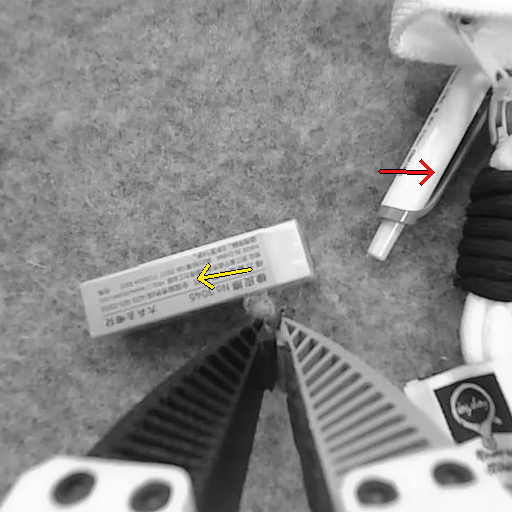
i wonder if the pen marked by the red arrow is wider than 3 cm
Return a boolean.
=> false
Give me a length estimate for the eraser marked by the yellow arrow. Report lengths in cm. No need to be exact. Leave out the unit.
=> 6
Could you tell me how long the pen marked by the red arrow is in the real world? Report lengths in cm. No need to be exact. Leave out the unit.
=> 6
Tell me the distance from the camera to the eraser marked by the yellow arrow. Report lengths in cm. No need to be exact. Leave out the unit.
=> 12
